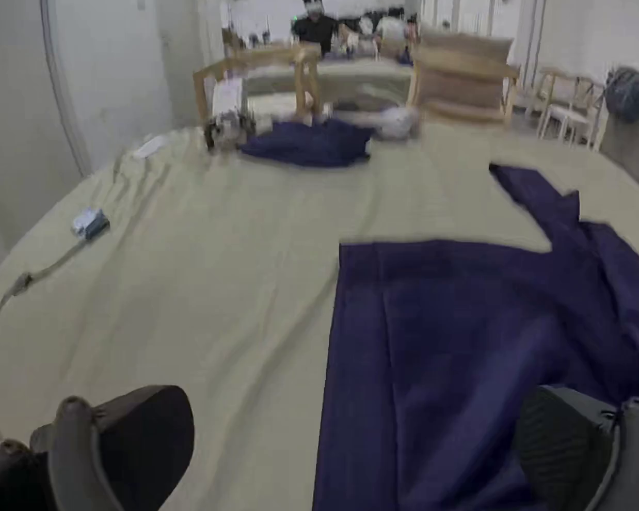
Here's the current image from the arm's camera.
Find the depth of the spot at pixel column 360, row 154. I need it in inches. approx. 25.2 in
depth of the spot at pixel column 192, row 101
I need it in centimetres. approx. 267.2 cm
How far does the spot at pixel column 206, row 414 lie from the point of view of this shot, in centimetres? approx. 26.7 cm
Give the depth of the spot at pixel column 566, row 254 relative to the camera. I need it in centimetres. approx. 35.8 cm
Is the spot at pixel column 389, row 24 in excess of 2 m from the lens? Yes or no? yes
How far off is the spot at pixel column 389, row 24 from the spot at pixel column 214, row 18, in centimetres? approx. 249.7 cm
